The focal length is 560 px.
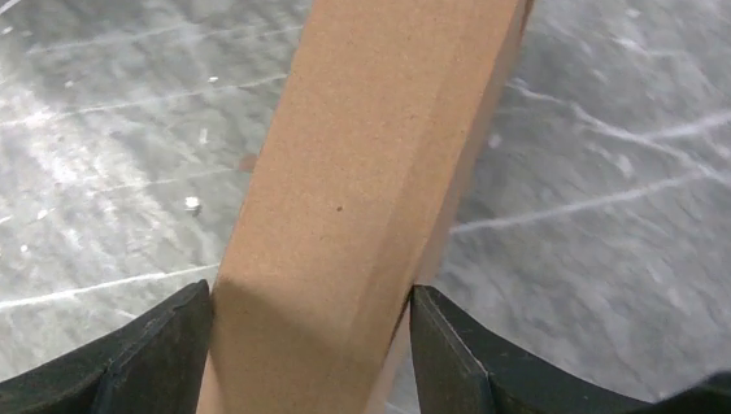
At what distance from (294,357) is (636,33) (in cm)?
19.4

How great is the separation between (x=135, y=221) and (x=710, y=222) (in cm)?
24.3

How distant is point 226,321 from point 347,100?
0.215 feet

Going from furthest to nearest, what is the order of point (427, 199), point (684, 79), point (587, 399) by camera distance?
point (684, 79) > point (427, 199) > point (587, 399)

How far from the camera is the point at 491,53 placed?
137mm

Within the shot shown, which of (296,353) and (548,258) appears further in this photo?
(548,258)

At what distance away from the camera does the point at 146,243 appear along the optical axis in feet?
0.79

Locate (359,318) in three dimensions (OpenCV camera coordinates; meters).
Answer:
(-0.002, 0.028, 0.140)

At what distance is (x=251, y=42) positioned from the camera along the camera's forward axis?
0.24 m

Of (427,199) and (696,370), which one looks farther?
(696,370)

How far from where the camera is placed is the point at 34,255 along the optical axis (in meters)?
0.24

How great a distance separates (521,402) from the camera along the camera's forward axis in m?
0.07

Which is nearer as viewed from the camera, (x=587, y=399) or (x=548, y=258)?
(x=587, y=399)

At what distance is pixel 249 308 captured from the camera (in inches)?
5.73

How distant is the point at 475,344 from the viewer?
0.10 meters

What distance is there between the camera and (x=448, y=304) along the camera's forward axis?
0.13 m

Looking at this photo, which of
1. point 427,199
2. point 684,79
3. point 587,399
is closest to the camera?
point 587,399

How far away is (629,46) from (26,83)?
0.841 ft

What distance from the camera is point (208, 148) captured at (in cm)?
24.0

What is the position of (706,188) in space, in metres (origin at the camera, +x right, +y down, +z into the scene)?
(0.140, -0.007, 0.240)

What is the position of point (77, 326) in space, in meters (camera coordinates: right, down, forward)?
(-0.129, 0.053, 0.242)

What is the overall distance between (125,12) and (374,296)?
7.04 inches

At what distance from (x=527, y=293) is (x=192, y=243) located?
5.71 inches
